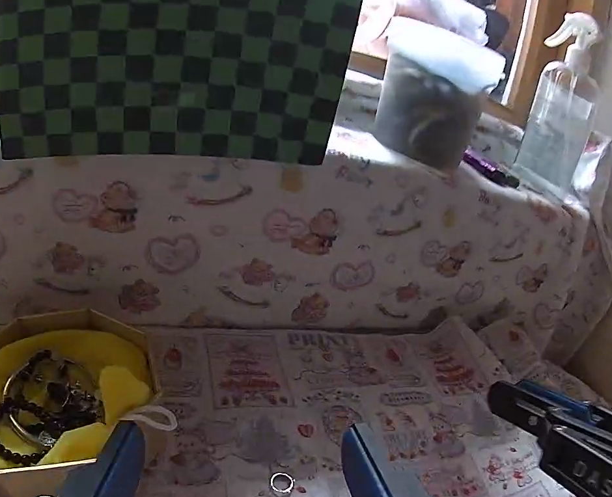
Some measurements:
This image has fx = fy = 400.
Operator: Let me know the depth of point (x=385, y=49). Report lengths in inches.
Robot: about 15.6 inches
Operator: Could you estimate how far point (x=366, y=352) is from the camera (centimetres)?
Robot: about 31.7 centimetres
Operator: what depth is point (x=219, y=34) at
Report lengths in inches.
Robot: about 6.5 inches
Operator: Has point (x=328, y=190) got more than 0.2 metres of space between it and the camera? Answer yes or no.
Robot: yes
